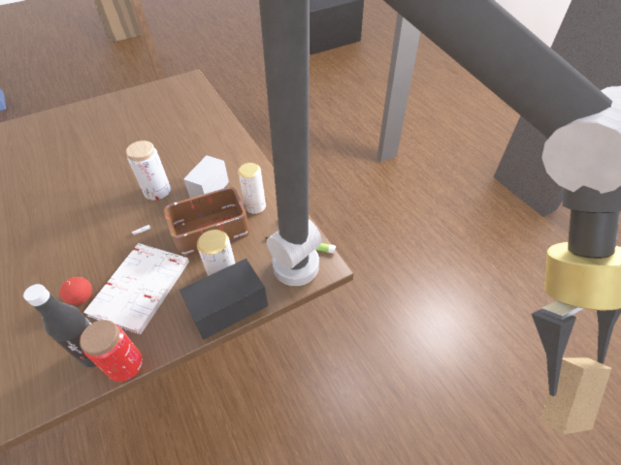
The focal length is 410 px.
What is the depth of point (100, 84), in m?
2.92
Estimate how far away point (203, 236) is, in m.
0.86
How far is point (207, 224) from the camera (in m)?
1.04
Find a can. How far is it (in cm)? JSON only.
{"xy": [214, 251], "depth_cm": 83.1}
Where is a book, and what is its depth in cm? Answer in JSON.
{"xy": [138, 288], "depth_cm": 90.2}
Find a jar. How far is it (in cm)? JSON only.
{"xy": [111, 350], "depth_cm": 70.3}
